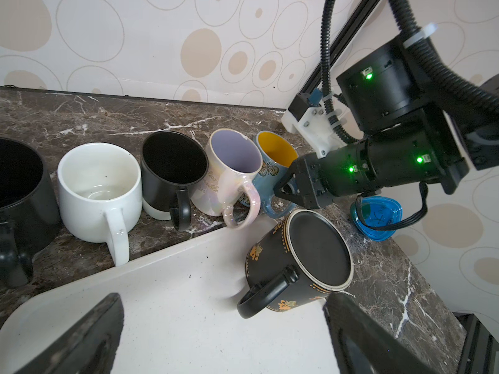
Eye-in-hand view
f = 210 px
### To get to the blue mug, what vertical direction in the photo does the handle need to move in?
up

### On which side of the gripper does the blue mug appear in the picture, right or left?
right

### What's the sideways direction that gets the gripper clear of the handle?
left

